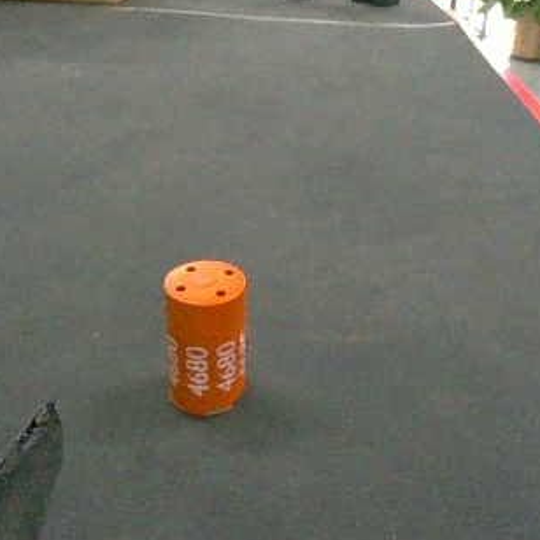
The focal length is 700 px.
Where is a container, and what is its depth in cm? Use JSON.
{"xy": [207, 291], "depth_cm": 36.9}
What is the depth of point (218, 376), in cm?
38.1
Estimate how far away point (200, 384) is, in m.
0.38
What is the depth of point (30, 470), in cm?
8.9
